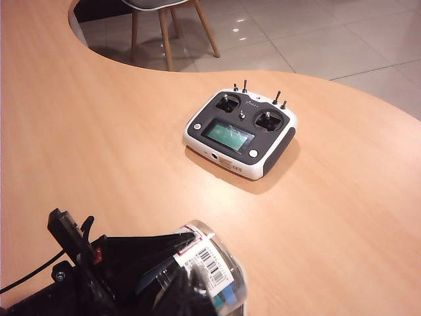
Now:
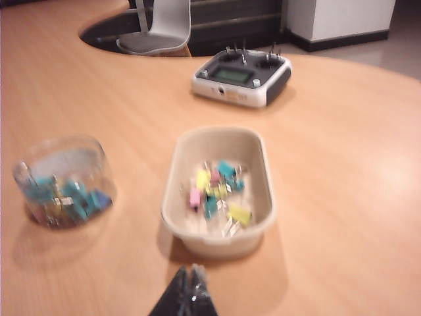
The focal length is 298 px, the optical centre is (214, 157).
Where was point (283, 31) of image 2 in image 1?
out of view
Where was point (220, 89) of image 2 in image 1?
[213, 154]
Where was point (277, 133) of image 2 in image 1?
[270, 225]
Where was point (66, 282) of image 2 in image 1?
out of view
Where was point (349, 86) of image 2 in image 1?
[361, 145]
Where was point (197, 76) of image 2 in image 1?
[189, 133]
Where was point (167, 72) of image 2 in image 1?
[161, 98]
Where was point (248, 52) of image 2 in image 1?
[250, 99]
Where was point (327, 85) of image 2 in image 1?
[336, 140]
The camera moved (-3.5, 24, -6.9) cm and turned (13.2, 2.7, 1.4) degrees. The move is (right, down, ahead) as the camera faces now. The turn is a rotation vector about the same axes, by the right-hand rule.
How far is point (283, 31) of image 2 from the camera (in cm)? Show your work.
In image 1: out of view, so can't triangulate
Depth ~ 336.5 cm
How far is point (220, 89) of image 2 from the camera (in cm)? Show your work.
In image 1: (213, 154)
Lens distortion: small
With the camera's turn undone = (213, 154) rotated by (-13.2, -2.7, -1.4) degrees = (199, 224)
Shift in y = 224 - 89 = 135 px
Pixels from centre = 224 - 157 = 67 px
Depth = (focal length * move down - pixels from centre * move ahead) / shift = (298 * 24 - 67 * (-6.9)) / 135 = (7152 - (-462.3)) / 135 = 7614.3 / 135 = 56.4 cm
